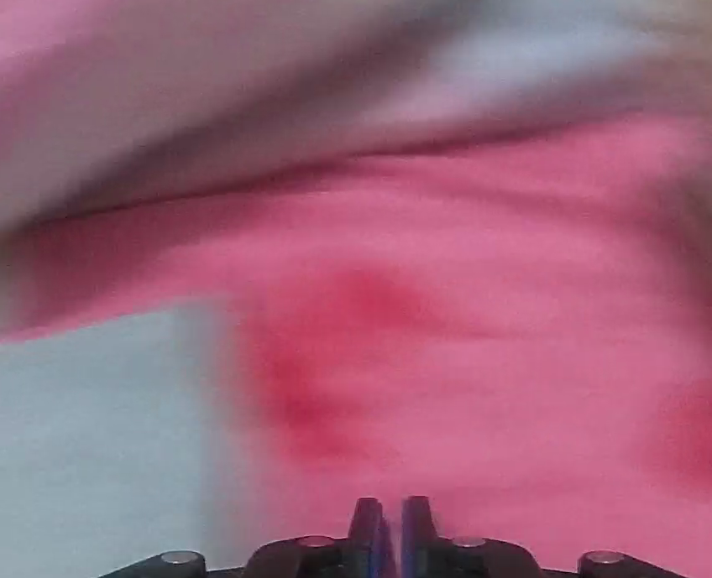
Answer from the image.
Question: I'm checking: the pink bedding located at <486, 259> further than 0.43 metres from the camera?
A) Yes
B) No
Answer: B) No

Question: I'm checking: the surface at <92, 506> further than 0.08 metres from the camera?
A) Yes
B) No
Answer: A) Yes

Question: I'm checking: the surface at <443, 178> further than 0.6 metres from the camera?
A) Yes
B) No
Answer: B) No

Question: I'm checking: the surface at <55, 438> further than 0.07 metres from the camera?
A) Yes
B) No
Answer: A) Yes

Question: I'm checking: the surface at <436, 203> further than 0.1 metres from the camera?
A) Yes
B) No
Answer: A) Yes

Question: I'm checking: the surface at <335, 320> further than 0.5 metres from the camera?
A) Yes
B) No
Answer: B) No

